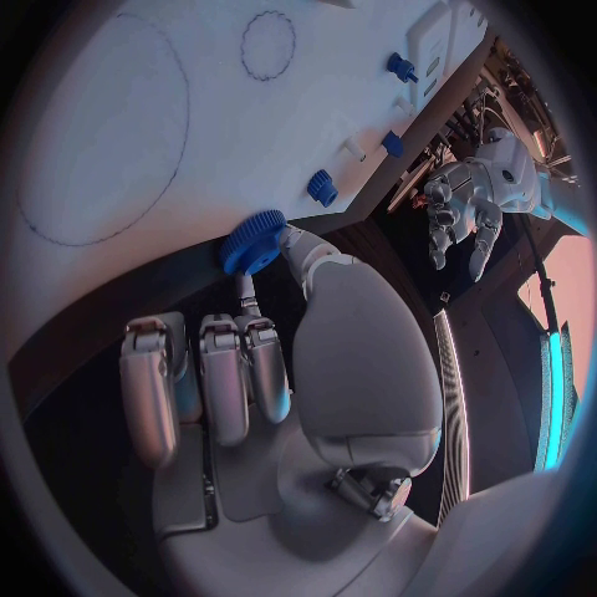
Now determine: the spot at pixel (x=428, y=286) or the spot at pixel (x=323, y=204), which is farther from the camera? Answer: The spot at pixel (x=428, y=286) is the farther one.
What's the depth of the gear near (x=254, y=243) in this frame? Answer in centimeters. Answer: Close to 12.4 cm.
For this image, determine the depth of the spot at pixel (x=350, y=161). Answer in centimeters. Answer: Somewhere near 14.6 cm.
